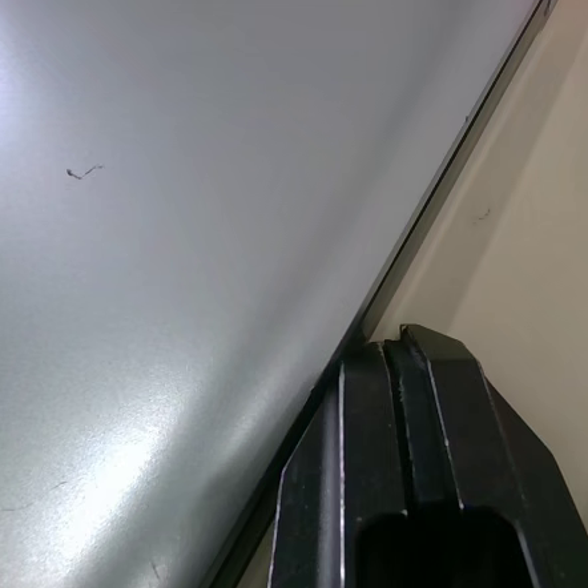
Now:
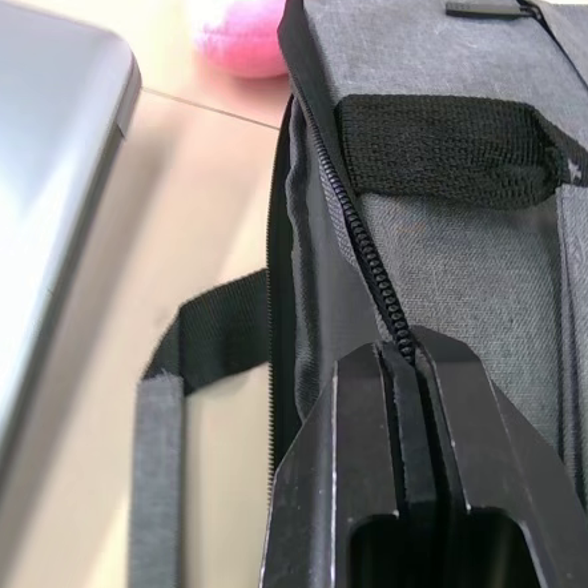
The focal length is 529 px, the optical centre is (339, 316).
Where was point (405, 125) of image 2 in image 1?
out of view
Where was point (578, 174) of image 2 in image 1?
out of view
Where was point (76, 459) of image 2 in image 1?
hidden
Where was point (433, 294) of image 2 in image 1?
out of view
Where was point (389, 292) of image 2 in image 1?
moved
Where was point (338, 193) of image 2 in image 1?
moved
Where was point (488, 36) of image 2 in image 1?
out of view
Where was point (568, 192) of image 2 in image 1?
out of view
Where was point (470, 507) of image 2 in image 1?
on the gripper
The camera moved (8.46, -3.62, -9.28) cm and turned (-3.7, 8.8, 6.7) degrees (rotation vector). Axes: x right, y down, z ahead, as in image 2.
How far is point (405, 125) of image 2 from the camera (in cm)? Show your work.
Same point in image 1: out of view, so can't triangulate
Estimated depth ≈ 11.8 cm
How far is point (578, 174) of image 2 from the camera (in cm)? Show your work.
Same point in image 1: out of view, so can't triangulate
Estimated depth ≈ 11.6 cm
